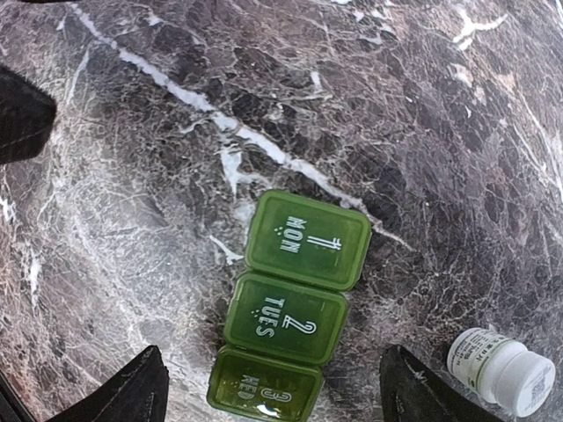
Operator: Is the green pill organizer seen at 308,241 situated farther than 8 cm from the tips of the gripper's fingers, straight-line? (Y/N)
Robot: N
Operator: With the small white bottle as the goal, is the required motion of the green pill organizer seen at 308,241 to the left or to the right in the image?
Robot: right
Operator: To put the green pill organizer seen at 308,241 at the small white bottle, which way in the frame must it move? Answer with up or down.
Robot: down
